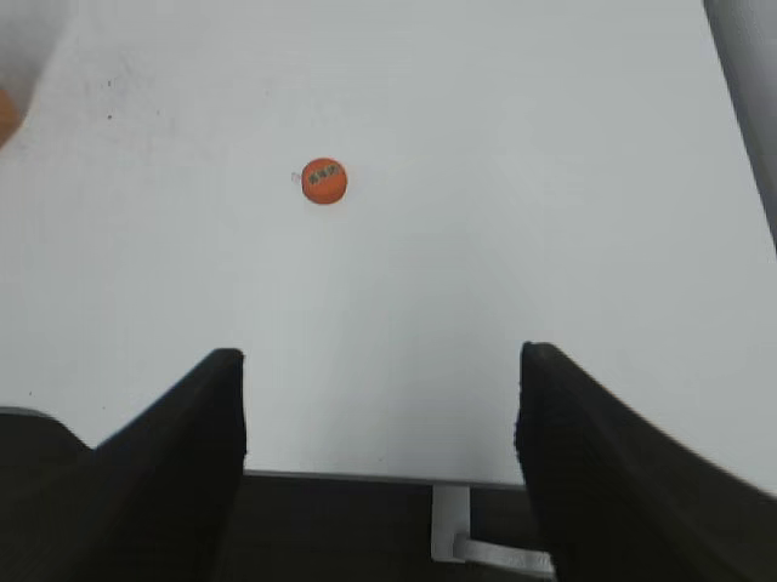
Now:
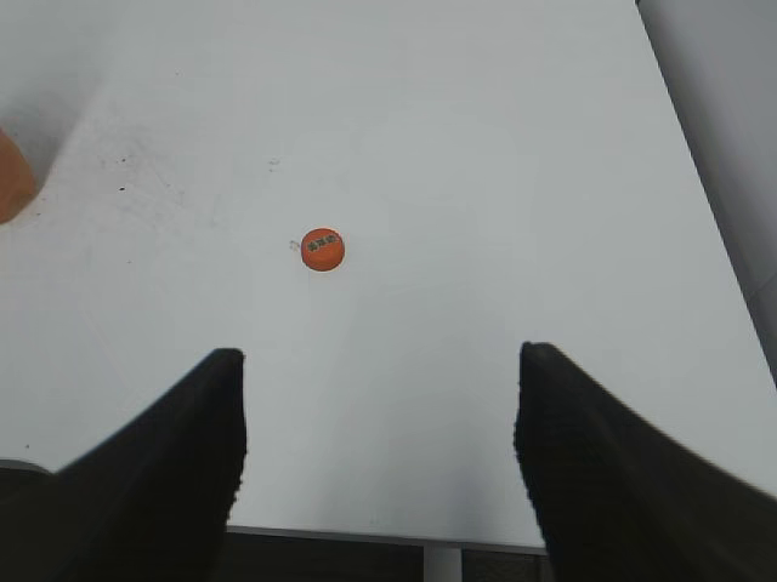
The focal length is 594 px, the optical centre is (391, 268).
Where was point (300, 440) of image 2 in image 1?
[305, 383]
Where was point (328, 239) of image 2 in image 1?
[330, 170]
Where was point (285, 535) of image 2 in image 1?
[293, 476]
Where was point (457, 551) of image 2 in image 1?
[465, 488]
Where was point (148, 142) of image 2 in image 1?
[134, 63]
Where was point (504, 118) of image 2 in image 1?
[521, 28]
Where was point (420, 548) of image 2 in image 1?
[429, 486]
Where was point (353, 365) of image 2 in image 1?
[358, 305]
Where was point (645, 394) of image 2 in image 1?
[661, 332]
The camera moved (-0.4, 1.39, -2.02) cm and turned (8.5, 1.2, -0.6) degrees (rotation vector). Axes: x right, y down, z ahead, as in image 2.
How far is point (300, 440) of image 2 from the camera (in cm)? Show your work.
Same point in image 1: (305, 383)
Lens distortion: small
Without the rotation = (305, 383) rotated by (-8.5, -1.2, 0.6) degrees = (287, 477)
Shift in y = 477 − 440 = 37 px
Pixels from centre = 477 − 268 = 209 px
Depth = (focal length × move down − pixels from centre × move ahead) ÷ shift = (594 × 1.39 − 209 × (-2.02)) ÷ 37 = (825.66 − (-422.18)) ÷ 37 = 1247.84 ÷ 37 = 33.7 cm
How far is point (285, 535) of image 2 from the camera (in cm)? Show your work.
Same point in image 1: (293, 476)
Lens distortion: small
Without the rotation = (293, 476) rotated by (-8.5, -1.2, 0.6) degrees = (270, 581)
Shift in y = 581 − 535 = 46 px
Pixels from centre = 581 − 268 = 313 px
Depth = (focal length × move down − pixels from centre × move ahead) ÷ shift = (594 × 1.39 − 313 × (-2.02)) ÷ 46 = (825.66 − (-632.26)) ÷ 46 = 1457.92 ÷ 46 = 31.7 cm
